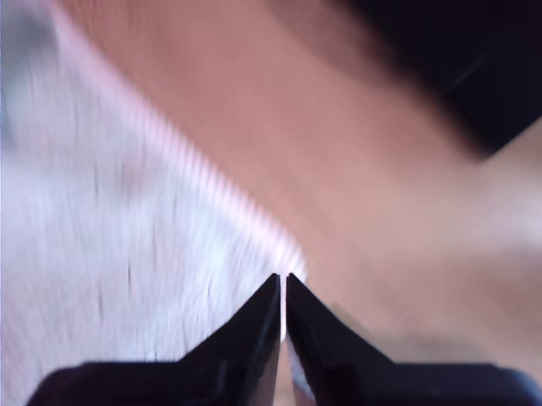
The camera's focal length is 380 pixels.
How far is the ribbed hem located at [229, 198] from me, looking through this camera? 0.213 meters, roughly.
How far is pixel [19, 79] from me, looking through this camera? 0.227 meters, roughly.
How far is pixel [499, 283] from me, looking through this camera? 0.209 meters, roughly.
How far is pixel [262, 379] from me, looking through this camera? 0.090 meters, roughly.
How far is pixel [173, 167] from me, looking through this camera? 0.217 meters, roughly.
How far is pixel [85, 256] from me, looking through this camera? 0.196 meters, roughly.
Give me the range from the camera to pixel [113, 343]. 0.183 meters from the camera.
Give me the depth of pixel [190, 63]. That's 0.241 meters.
